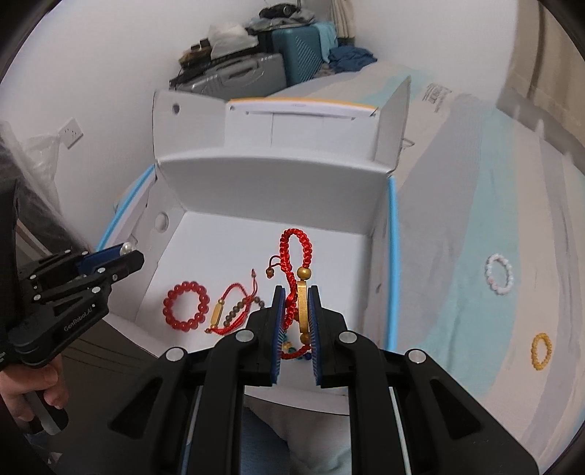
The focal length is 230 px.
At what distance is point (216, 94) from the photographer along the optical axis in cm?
63.3

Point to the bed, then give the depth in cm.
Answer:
(456, 292), 25.6 cm

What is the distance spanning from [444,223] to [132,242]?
49.4 centimetres

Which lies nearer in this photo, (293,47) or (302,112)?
(302,112)

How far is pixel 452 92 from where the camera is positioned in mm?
646

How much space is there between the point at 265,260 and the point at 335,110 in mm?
333

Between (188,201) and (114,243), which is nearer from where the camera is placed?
(114,243)

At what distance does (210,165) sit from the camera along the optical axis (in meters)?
0.277

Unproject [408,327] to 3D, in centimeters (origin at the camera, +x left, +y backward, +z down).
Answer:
(-13.8, -24.3, 11.1)

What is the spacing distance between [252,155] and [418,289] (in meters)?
0.276

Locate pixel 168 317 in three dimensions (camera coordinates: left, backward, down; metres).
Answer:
(0.181, -0.262, 0.110)

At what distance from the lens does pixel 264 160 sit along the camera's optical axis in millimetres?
256

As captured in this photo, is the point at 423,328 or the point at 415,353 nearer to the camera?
the point at 415,353

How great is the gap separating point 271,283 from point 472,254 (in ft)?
1.053

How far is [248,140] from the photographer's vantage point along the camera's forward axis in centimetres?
47.0

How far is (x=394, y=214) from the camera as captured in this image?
197 mm

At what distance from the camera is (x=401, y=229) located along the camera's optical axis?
32.6 cm

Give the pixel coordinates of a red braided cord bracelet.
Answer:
[297, 263]

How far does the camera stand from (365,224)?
0.303 metres
